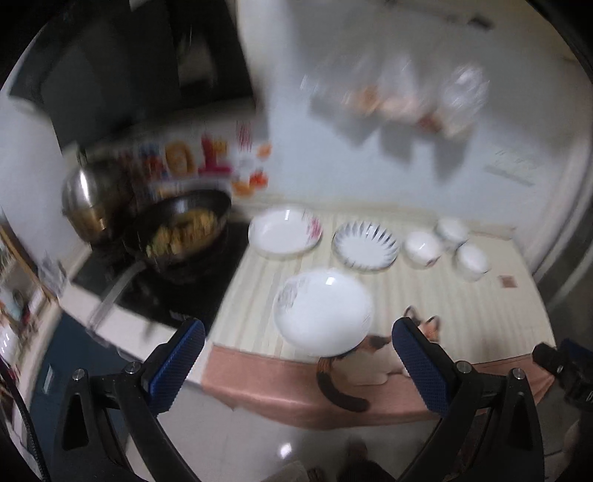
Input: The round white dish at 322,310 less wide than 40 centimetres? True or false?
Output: true
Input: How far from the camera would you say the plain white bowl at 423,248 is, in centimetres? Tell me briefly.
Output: Roughly 57.5 centimetres from the viewpoint.
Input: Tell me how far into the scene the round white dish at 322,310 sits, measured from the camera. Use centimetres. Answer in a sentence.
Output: It's about 50.1 centimetres away.
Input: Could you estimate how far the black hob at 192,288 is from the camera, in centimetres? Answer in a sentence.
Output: It's about 54.6 centimetres away.
